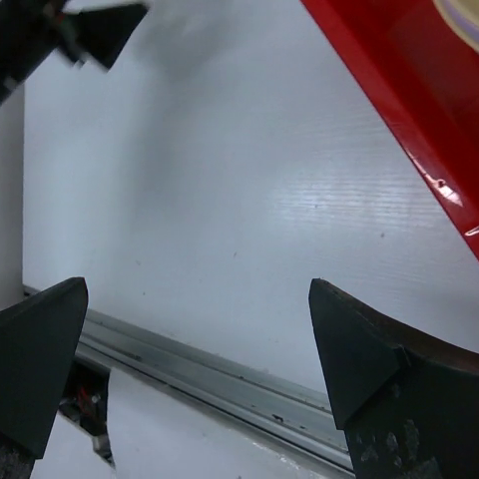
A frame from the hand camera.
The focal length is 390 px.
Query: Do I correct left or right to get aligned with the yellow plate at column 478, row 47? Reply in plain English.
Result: Relative to the end effector, the yellow plate at column 478, row 47 falls on the right.
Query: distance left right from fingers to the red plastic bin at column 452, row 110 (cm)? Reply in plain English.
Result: In the left-right direction, the red plastic bin at column 452, row 110 is displaced from the claw by 16.5 centimeters right.
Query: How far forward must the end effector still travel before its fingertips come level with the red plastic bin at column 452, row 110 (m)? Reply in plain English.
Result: For the fingertips to be even with the red plastic bin at column 452, row 110, the arm must advance 0.150 meters.
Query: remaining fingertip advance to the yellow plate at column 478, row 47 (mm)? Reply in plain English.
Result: Moving straight along its axis, the tool tip reaches the level of the yellow plate at column 478, row 47 after 114 millimeters.
